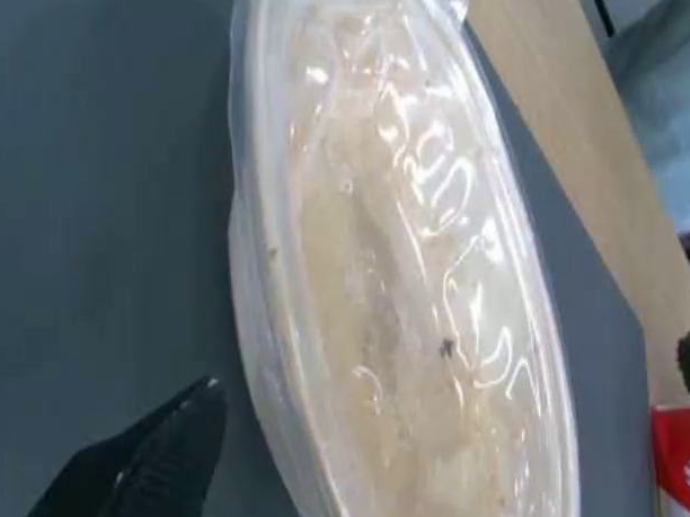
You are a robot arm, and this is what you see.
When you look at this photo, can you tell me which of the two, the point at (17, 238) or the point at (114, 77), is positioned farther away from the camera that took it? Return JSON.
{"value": "point at (114, 77)"}
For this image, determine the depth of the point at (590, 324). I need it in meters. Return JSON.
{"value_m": 0.424}
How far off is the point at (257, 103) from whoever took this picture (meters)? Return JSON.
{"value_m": 0.134}
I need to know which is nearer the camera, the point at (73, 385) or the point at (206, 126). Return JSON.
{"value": "point at (73, 385)"}
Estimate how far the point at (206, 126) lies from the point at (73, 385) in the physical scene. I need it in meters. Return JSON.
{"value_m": 0.080}
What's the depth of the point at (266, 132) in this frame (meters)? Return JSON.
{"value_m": 0.133}
